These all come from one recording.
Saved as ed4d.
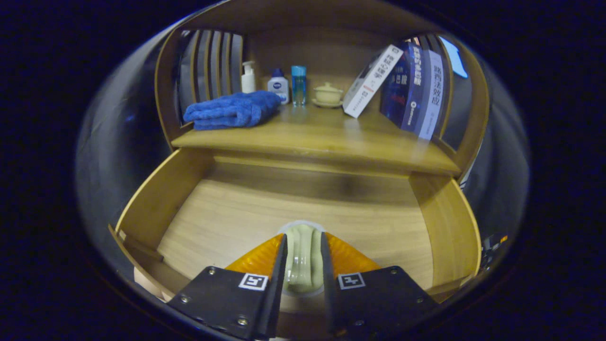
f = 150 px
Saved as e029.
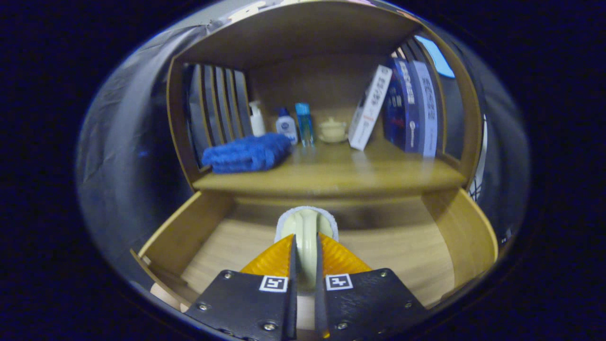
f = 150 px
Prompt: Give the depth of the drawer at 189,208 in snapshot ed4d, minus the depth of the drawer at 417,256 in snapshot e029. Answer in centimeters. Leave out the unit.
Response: 7.0

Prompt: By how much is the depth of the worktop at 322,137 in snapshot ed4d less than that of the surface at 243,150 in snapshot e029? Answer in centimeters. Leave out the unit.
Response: 6.1

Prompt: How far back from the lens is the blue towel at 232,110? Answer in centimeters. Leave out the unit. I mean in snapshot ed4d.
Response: 22.0

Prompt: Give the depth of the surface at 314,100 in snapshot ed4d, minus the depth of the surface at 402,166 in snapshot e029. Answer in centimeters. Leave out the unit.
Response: 15.2

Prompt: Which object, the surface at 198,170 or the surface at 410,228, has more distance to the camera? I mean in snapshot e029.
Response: surface at 198,170

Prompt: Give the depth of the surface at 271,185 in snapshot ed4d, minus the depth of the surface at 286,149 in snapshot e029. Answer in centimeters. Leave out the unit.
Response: -6.2

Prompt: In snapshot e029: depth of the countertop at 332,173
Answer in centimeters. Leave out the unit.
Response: 24.9

